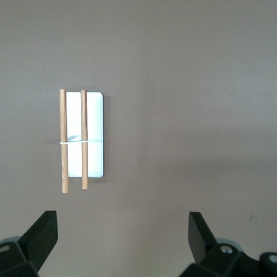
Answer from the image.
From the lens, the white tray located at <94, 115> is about 62.4 centimetres away.
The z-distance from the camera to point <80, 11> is 60.2 centimetres.
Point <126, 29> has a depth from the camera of 60.8 centimetres.
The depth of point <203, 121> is 63.7 centimetres.
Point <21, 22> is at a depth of 60.4 centimetres.
